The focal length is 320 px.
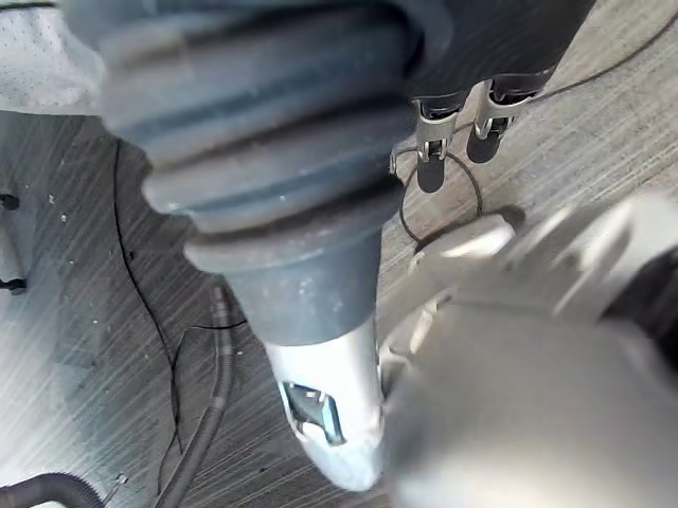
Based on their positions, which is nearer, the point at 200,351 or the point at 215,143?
the point at 215,143

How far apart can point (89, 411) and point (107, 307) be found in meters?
0.393

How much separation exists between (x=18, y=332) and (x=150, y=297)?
844mm

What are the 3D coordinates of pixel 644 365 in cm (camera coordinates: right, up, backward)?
(11.7, -3.7, -11.8)

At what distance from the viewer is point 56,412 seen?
3.857 feet

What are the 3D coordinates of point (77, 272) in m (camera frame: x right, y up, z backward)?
(-0.844, -0.020, -1.056)

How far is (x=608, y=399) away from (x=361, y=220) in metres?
0.124

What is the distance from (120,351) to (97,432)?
33.2 cm

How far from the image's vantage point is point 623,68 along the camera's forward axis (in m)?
0.458

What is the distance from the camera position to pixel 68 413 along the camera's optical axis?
1.143 meters

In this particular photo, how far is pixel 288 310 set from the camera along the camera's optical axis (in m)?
0.048

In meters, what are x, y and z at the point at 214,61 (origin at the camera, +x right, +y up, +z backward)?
(-0.012, 0.022, -0.034)

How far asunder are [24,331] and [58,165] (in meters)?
0.685

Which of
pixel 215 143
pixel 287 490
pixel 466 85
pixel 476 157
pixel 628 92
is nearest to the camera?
pixel 215 143

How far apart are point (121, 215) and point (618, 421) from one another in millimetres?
1124

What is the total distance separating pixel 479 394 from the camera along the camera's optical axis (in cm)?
12.6

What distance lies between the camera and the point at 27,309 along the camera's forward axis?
1.219 meters

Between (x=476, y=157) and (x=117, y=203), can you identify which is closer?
(x=476, y=157)

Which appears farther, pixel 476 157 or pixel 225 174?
pixel 476 157

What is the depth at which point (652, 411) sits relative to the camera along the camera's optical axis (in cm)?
10.4

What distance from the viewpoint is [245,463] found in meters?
0.805

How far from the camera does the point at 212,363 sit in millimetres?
829

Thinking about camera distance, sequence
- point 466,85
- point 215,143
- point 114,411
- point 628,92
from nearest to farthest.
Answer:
point 215,143 → point 466,85 → point 628,92 → point 114,411
